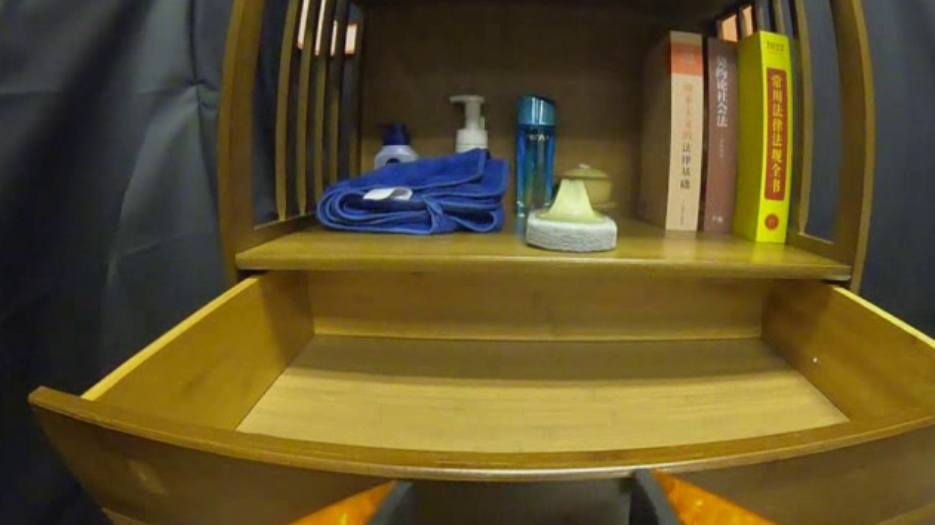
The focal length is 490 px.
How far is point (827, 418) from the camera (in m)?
0.34
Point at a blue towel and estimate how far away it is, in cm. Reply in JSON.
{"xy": [458, 183], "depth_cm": 47.6}
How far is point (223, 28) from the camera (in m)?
0.80
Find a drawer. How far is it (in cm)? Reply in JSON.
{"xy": [504, 387], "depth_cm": 40.6}
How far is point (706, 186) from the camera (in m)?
0.54
